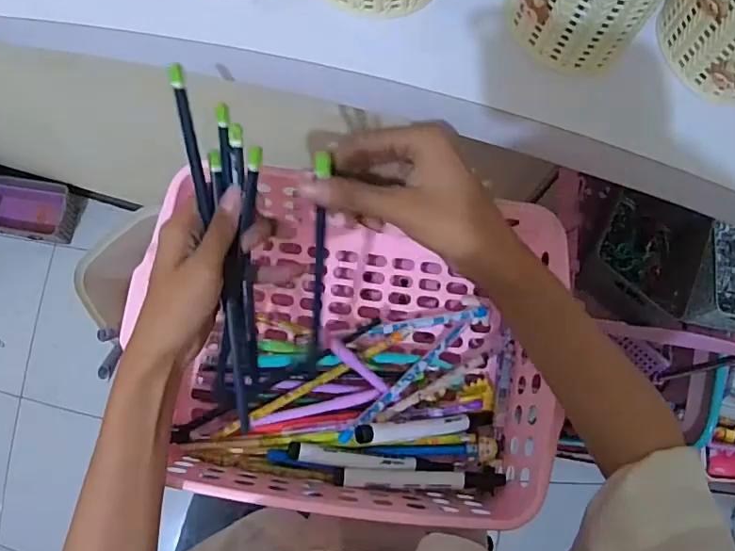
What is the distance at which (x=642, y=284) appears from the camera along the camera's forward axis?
1.771 feet

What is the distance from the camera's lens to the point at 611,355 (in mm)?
312

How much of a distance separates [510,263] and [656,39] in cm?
18.5

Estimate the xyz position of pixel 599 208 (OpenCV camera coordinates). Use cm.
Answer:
(24.8, -6.6, 57.8)

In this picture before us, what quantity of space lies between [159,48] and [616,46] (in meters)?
0.27

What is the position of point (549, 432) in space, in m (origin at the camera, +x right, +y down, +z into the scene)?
(0.131, 0.110, 0.386)

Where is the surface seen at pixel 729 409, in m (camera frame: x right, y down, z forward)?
(0.538, 0.199, 0.715)

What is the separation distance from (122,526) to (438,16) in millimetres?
355

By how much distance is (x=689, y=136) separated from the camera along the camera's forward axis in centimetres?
31.1

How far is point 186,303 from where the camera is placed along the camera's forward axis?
30.6cm

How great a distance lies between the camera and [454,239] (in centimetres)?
29.2

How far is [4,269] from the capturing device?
1.28 m

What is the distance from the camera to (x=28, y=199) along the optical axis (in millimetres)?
1261

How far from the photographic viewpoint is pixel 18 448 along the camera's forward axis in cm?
116.7

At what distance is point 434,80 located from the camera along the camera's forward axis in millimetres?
313
